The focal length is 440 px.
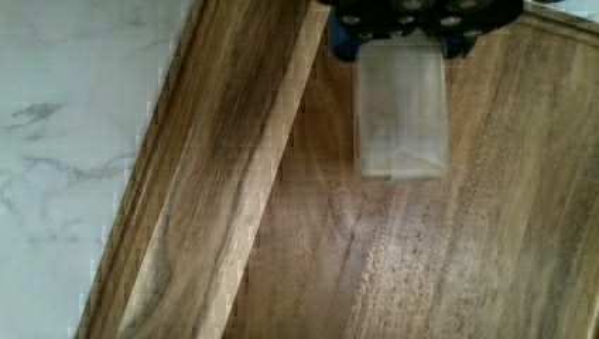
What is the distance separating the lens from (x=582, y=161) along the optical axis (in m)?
0.277

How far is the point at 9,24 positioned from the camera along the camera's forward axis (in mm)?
324

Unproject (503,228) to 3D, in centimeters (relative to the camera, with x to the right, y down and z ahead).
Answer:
(12.4, 4.0, 27.4)

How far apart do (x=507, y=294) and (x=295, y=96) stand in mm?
182

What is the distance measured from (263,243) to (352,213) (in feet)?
0.198

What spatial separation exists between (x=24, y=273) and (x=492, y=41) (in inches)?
13.92

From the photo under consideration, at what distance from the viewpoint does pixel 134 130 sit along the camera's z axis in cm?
30.9

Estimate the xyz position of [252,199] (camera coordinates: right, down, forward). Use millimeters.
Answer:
(-35, 23, 284)

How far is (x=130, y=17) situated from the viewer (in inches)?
12.54

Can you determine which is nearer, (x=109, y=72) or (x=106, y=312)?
(x=106, y=312)

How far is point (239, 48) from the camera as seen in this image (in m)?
0.293

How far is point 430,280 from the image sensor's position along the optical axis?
0.273 meters

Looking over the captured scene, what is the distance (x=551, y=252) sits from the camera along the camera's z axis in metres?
0.271

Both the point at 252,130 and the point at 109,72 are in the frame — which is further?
the point at 109,72

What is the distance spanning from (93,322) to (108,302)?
15 mm

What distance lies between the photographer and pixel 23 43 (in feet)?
1.056

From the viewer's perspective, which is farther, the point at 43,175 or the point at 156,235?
the point at 43,175

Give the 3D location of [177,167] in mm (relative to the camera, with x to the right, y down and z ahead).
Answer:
(-85, 2, 288)

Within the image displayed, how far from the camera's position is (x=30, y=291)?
30.0 cm

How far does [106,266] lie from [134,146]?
0.083 m

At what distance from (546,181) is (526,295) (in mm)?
72
